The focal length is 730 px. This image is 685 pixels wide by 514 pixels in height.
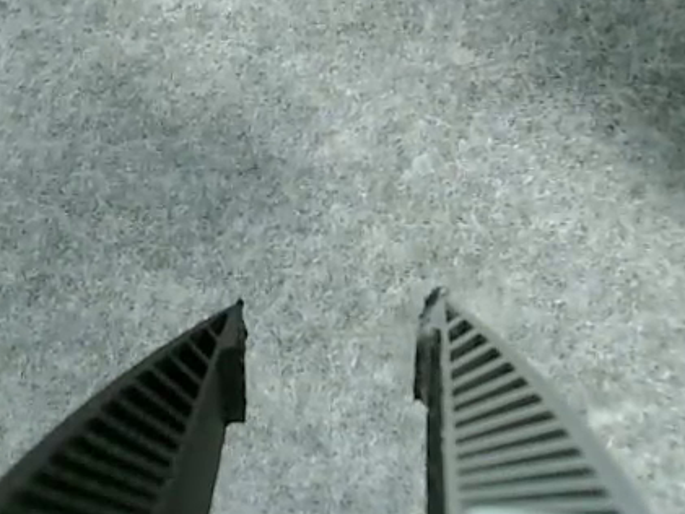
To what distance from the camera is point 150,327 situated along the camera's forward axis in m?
0.212

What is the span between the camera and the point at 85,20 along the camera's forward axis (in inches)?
8.80

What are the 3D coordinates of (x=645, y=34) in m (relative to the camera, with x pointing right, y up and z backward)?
(0.079, 0.058, -0.196)

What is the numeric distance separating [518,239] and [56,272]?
0.135 meters

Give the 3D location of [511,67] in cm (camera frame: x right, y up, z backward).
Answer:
(4.6, 5.1, -20.0)

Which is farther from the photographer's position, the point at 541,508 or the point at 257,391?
the point at 257,391

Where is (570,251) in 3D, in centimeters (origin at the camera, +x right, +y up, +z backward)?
(5.8, 0.2, -19.4)

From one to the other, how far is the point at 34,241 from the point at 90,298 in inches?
1.03

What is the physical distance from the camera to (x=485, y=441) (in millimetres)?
95

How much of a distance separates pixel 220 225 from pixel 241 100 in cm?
3.8

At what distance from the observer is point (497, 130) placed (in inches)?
7.86

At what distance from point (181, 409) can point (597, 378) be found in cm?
11.9

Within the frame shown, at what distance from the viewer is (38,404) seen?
0.215 metres

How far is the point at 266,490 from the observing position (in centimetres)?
20.2

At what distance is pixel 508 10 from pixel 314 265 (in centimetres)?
8.8

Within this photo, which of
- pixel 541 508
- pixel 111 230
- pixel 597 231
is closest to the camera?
pixel 541 508

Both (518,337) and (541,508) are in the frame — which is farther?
(518,337)

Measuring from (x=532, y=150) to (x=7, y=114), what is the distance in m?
0.160

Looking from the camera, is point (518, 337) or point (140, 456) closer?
point (140, 456)

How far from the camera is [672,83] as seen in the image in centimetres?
19.4

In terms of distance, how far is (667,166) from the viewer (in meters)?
0.192

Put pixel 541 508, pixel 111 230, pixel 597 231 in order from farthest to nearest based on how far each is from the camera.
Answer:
pixel 111 230, pixel 597 231, pixel 541 508

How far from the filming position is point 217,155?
21.2cm
